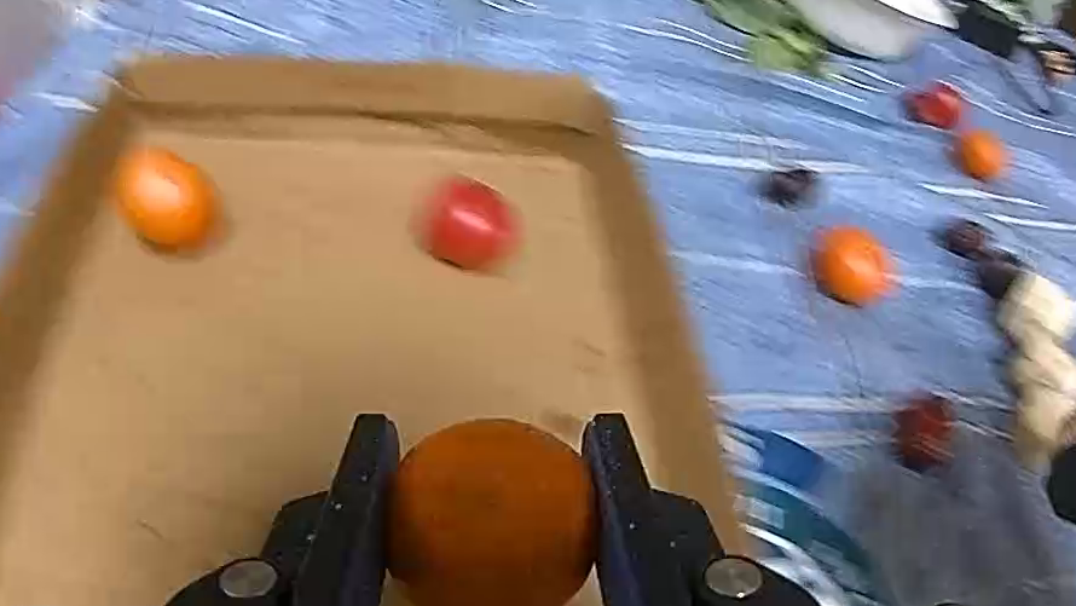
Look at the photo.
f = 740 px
**What width must the gripper clear to close on the red tomato at pixel (470, 226)?
A) 6.6 cm
B) 3.2 cm**
B

